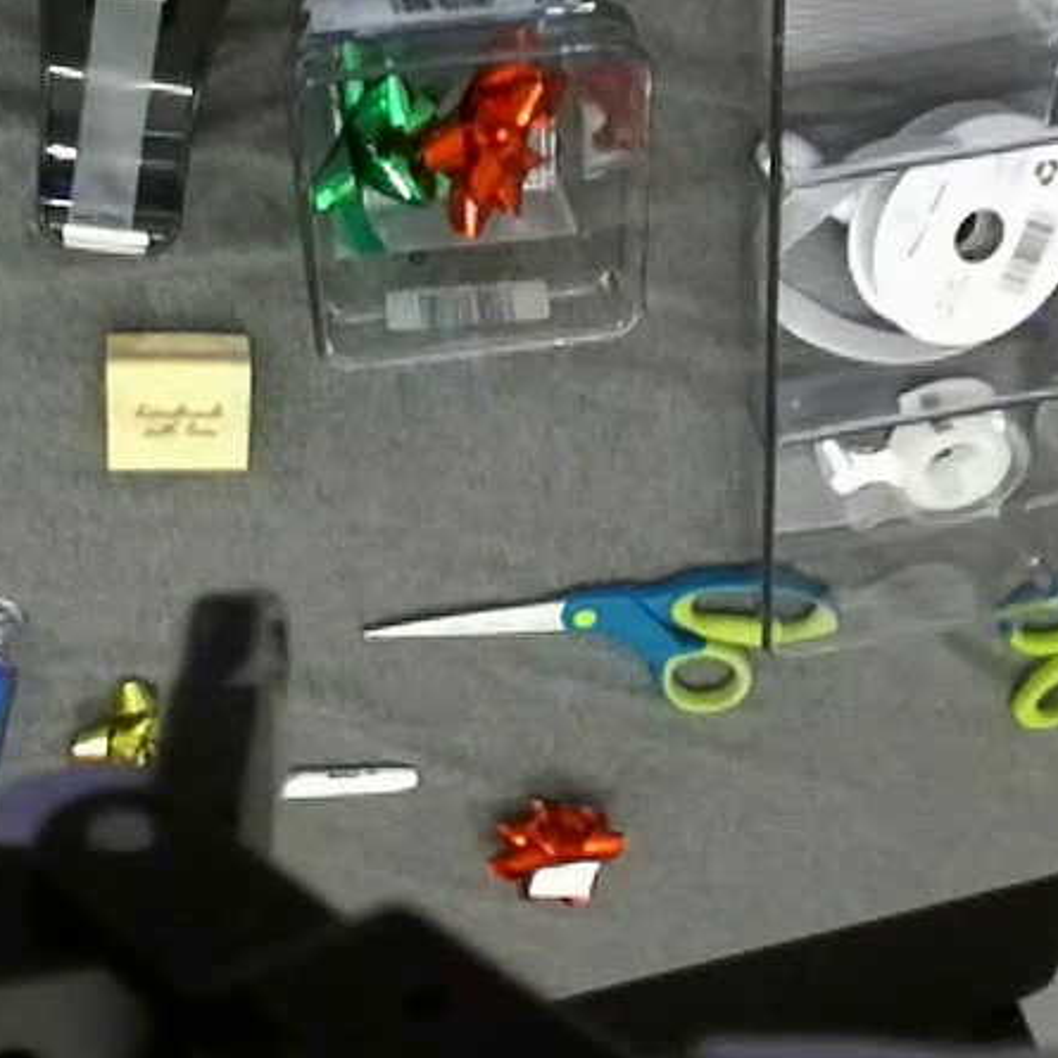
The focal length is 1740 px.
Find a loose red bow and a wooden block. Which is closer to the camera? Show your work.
Loose red bow: pixel (557, 847), depth ≈ 83.9 cm
Wooden block: pixel (177, 402), depth ≈ 63.9 cm
Depths: 63.9 < 83.9
Answer: wooden block
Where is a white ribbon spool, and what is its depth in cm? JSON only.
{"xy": [975, 231], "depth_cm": 63.0}
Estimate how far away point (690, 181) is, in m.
0.623
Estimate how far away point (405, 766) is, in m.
0.811
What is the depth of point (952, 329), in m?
0.635
